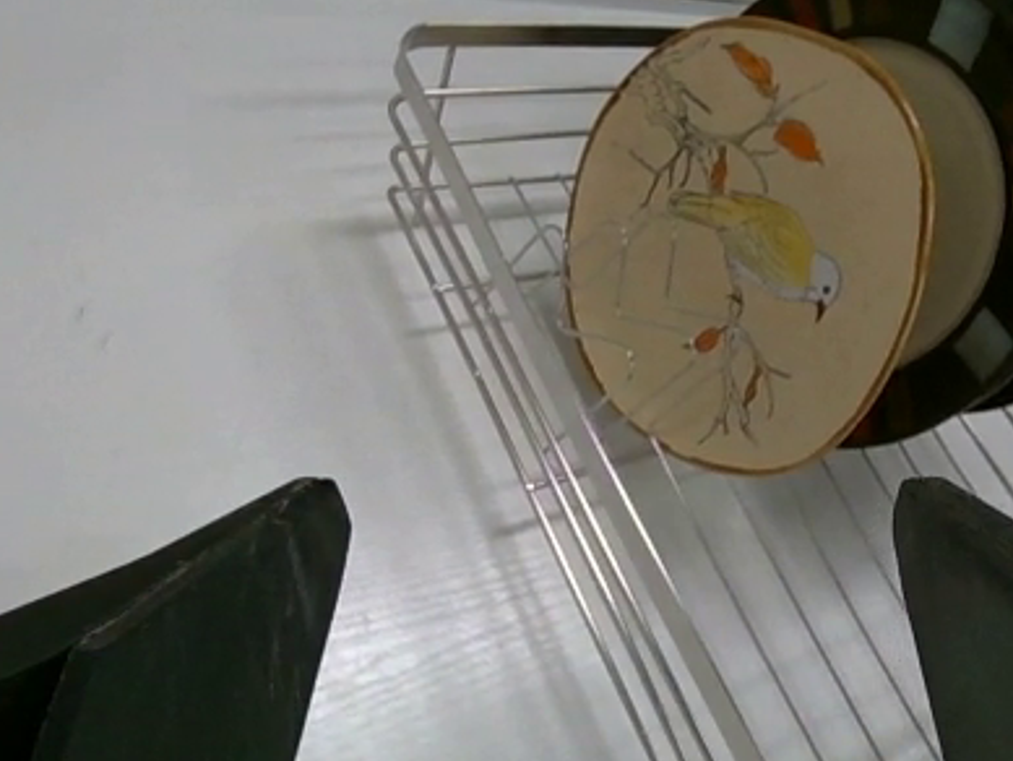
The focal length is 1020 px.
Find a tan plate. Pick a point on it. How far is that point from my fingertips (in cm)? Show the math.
Where the fingertips would meet: at (615, 496), depth ≈ 14.9 cm
Tan plate: at (748, 220), depth ≈ 45.5 cm
Ahead = object depth − fingertip depth = 45.5 − 14.9 = 30.6 cm
Right of the fingertips ≈ 4.7 cm
Down from the fingertips ≈ -9.0 cm
Distance = √(ahead² + right² + down²) = √(30.6² + 4.7² + (-9.0)²) = 32.2 cm
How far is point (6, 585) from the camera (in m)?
0.352
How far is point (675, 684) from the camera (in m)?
0.435
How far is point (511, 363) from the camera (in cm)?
49.3
